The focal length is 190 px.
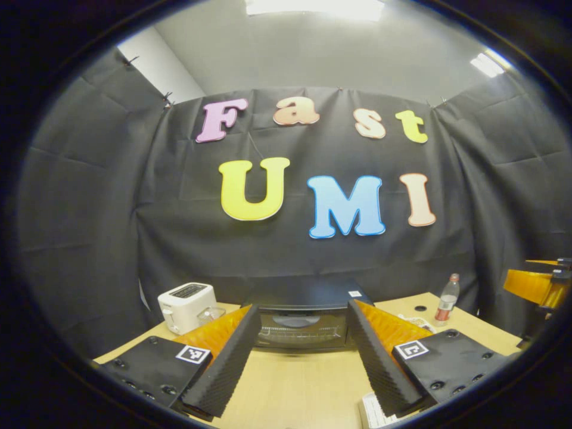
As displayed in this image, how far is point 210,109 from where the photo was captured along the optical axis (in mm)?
1078

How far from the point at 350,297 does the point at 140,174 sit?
125.5cm

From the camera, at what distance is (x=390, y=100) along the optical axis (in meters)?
1.021

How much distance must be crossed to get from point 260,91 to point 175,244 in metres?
1.280

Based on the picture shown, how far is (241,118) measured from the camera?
104.4 centimetres

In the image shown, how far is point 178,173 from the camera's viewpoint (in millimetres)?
960

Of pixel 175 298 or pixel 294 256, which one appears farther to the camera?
pixel 294 256

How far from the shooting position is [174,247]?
0.882 m

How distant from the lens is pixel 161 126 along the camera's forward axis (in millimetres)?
999

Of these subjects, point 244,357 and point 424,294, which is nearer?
point 244,357

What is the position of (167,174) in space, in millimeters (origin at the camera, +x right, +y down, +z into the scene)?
(-705, -271, 954)

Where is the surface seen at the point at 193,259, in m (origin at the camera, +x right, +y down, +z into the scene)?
(-0.481, 0.260, 0.878)

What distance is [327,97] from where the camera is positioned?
3.441ft

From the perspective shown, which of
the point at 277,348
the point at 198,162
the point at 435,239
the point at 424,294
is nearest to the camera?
the point at 277,348

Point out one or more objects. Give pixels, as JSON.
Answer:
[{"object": "ceiling lamps", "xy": [315, 6]}, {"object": "wooden table", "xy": [297, 381]}]

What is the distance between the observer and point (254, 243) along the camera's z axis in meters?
0.883

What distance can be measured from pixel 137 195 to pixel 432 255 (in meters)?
1.686

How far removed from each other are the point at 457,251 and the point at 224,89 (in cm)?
368.2
